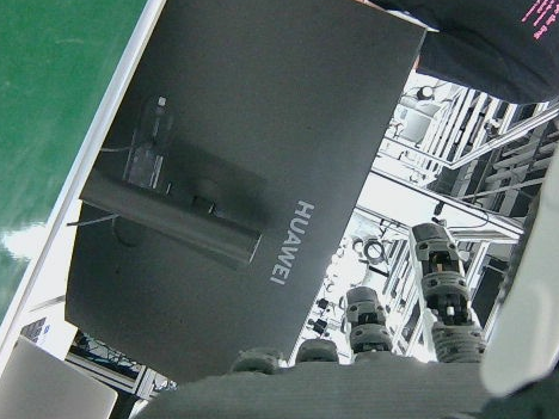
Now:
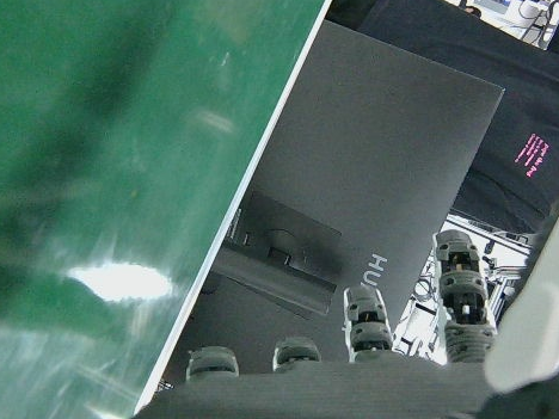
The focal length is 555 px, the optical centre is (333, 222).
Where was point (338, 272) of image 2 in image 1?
[264, 220]
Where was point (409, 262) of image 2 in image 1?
[336, 208]
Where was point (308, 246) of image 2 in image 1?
[232, 194]
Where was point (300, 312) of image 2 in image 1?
[227, 263]
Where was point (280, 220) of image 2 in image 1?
[202, 168]
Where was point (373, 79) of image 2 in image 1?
[293, 15]
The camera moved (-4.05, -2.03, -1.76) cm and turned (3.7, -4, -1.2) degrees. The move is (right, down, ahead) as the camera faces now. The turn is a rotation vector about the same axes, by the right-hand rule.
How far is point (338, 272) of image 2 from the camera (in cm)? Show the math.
In image 1: (264, 220)
Lens distortion: small
With the camera's turn undone = (264, 220) rotated by (-3.7, 4, 1.2) degrees = (303, 255)
Shift in x = 303 − 338 = -35 px
Pixels from centre = 303 − 333 = -30 px
Depth = (focal length × move right − pixels from centre × move ahead) ÷ shift = (555 × (-4.05) − (-30) × (-1.76)) ÷ (-35) = (-2247.75 − 52.8) ÷ (-35) = -2300.55 ÷ (-35) = 65.7 cm
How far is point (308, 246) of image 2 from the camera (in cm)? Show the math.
In image 1: (232, 194)
Lens distortion: small
With the camera's turn undone = (232, 194) rotated by (-3.7, 4, 1.2) degrees = (272, 228)
Shift in x = 272 − 308 = -36 px
Pixels from centre = 272 − 333 = -61 px
Depth = (focal length × move right − pixels from centre × move ahead) ÷ shift = (555 × (-4.05) − (-61) × (-1.76)) ÷ (-36) = (-2247.75 − 107.36) ÷ (-36) = -2355.11 ÷ (-36) = 65.4 cm
